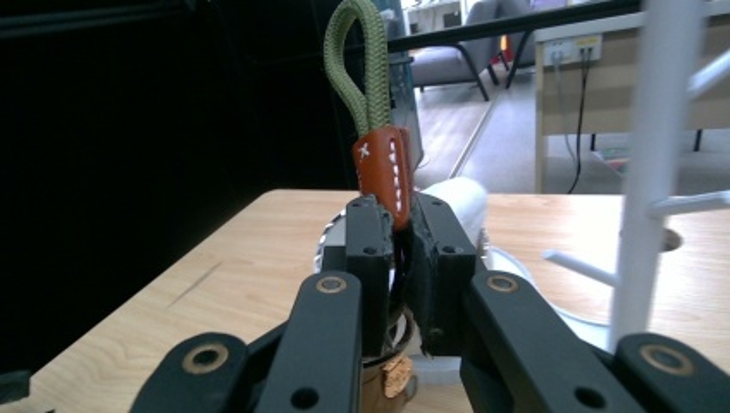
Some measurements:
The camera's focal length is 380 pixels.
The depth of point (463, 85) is 3.8 m.
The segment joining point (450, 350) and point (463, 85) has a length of 4.0 m.
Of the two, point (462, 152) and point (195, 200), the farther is point (462, 152).
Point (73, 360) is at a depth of 0.4 m.
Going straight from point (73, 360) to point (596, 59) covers 1.5 m.
